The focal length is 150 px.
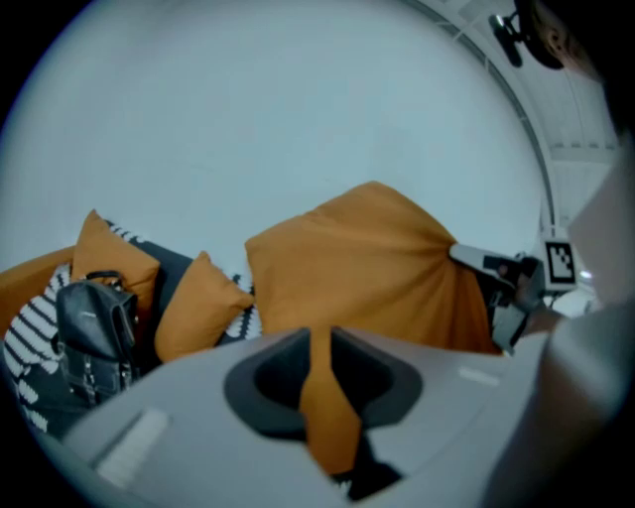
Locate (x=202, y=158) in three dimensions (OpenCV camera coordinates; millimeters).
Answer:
(-343, -291, 335)

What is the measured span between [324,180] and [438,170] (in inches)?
17.59

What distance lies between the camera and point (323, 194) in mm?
416

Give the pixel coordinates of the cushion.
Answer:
(367,262)

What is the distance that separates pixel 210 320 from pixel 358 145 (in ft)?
2.02

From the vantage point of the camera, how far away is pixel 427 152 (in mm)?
407

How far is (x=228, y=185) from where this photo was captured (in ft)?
1.22

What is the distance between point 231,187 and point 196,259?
223mm

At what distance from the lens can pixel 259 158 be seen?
364 millimetres

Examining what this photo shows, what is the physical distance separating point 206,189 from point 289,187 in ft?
0.82

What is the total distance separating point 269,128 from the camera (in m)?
0.34

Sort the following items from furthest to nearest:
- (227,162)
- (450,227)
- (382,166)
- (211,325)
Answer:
(450,227)
(382,166)
(227,162)
(211,325)

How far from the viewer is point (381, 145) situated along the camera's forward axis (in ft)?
1.28

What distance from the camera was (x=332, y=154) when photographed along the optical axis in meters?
0.39

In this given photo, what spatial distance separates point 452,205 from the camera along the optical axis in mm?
473

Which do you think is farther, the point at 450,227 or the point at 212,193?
the point at 450,227

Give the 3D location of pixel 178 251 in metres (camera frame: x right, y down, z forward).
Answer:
(-0.471, -0.012, 0.398)
